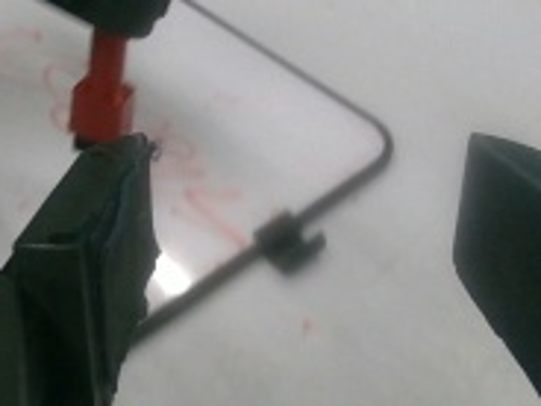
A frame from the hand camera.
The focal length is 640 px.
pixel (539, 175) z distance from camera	0.089 meters
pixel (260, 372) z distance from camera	0.183 meters
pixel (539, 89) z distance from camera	0.296 meters
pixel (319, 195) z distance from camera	0.229 meters
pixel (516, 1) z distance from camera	0.352 meters
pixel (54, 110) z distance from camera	0.245 meters
